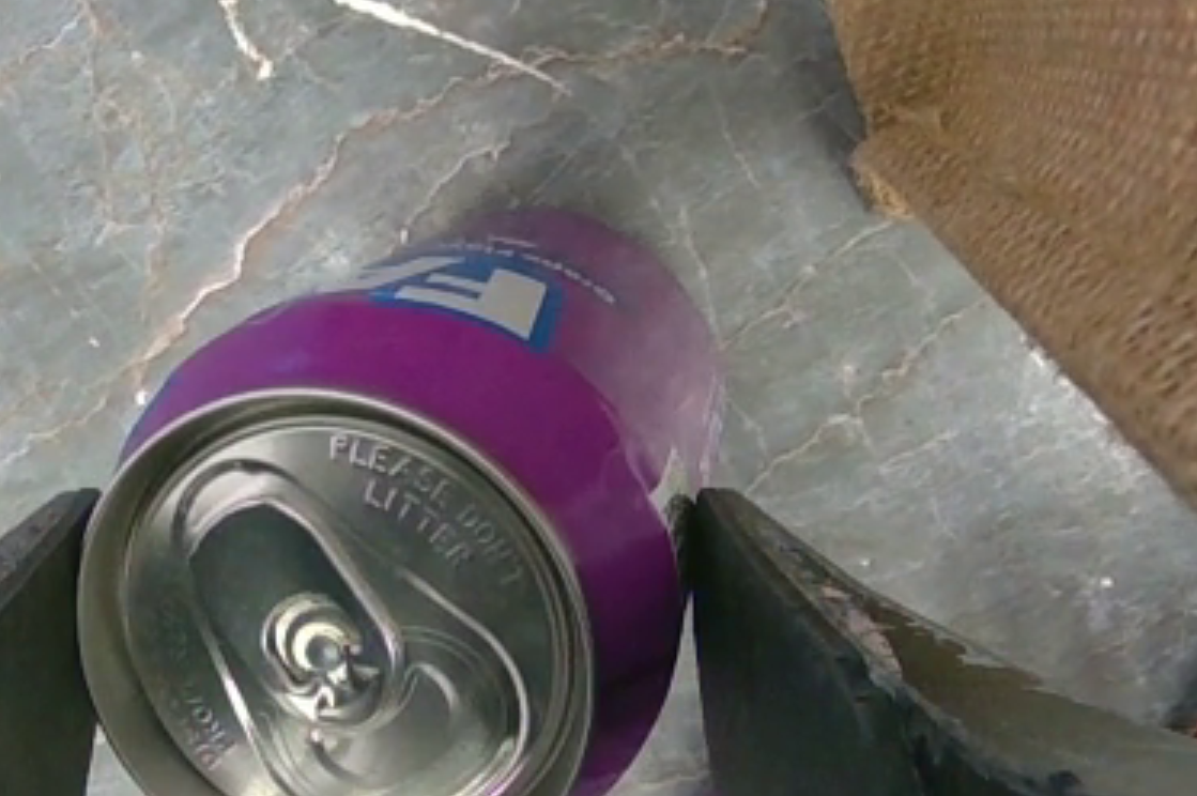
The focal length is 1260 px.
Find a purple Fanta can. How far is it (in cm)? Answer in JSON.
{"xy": [383, 598], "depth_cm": 11.9}
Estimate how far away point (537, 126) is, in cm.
21.9
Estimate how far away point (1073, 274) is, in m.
0.100
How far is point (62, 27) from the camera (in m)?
0.235
